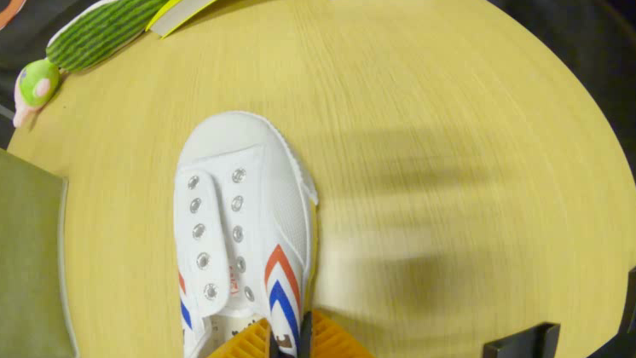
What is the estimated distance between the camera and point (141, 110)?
0.896 feet

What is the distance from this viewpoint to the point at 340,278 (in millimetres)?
163

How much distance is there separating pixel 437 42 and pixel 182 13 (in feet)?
1.227

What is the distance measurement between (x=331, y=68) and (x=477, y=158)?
16.2cm

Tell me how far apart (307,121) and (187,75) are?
18.3cm

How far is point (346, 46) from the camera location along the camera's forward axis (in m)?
0.263

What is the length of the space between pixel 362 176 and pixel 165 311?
193mm

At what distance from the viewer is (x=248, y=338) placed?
0.106 m

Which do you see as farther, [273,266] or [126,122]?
[126,122]

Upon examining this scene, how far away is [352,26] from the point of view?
0.282 m

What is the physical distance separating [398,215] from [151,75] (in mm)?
368

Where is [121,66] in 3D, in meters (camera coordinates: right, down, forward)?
(-0.333, -0.243, 0.351)

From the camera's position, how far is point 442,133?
202mm

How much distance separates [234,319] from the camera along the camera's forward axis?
13.4 centimetres

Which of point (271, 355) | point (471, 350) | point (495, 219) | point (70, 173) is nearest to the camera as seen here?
point (271, 355)

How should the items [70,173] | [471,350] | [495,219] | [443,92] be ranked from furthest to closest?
[70,173] → [443,92] → [495,219] → [471,350]

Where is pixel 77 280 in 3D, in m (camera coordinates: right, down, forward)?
(-0.256, 0.117, 0.187)

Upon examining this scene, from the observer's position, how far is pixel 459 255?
159mm

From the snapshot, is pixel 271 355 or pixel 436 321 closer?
pixel 271 355

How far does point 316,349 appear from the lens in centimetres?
9.8

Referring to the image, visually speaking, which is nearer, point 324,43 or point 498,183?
point 498,183

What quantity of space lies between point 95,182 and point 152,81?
17.2 centimetres

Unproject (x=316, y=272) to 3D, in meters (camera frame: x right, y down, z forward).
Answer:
(0.000, 0.068, 0.167)
